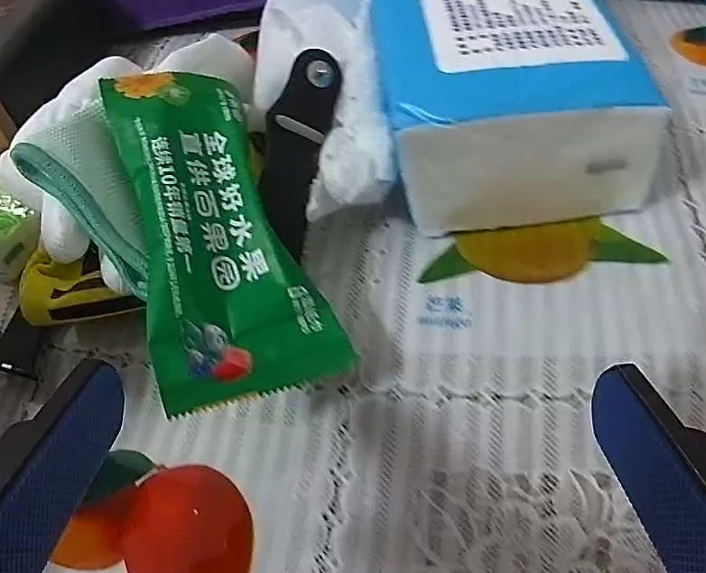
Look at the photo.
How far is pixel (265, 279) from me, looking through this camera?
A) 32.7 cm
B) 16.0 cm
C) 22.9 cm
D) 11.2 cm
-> B)
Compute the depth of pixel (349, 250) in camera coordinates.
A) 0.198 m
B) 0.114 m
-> A)
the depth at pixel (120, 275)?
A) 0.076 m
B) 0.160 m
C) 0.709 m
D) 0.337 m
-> B)
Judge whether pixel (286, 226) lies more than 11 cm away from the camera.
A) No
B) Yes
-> B)
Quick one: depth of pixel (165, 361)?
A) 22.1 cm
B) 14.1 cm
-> B)
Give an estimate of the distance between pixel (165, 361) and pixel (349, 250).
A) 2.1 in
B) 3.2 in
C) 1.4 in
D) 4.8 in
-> B)
